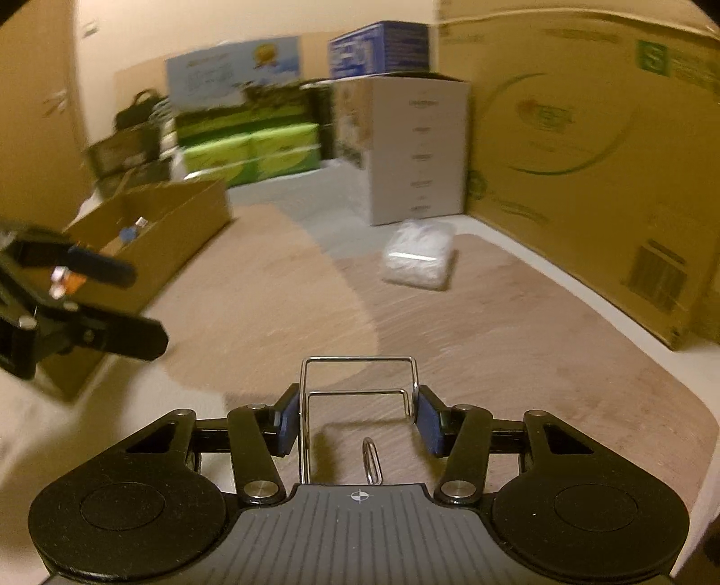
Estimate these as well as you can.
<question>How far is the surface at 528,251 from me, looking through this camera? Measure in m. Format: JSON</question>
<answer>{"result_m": 0.341}</answer>
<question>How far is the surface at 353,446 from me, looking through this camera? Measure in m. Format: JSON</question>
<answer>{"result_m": 0.175}</answer>
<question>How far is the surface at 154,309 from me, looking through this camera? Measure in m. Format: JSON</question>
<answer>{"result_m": 0.280}</answer>
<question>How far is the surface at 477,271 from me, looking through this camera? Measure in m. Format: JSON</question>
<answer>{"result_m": 0.310}</answer>
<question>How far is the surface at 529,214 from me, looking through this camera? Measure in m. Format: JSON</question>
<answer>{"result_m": 0.327}</answer>
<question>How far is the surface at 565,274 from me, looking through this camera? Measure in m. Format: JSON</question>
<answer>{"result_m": 0.301}</answer>
